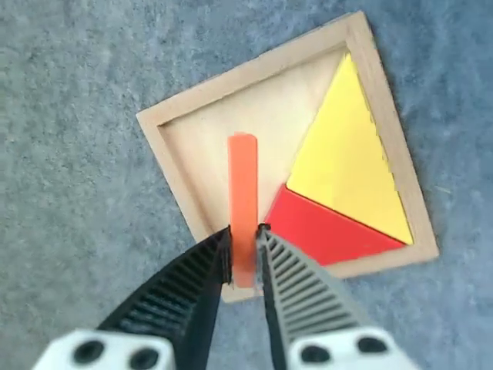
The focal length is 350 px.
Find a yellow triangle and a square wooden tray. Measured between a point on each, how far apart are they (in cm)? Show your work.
Yellow triangle: at (341, 171), depth: about 17.0 cm
Square wooden tray: at (269, 96), depth: about 17.3 cm
Offset across the image: about 5.1 cm
Depth offset = 17.3 - 17.0 = 0.3 cm
Distance = sqrt(offset across the image^2 + depth offset^2) = sqrt(5.1^2 + 0.3^2) = 5.1 cm
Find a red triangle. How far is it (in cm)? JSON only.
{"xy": [327, 235], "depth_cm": 18.3}
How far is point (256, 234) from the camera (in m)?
0.127
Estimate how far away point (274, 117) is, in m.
0.176
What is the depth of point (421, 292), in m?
0.190
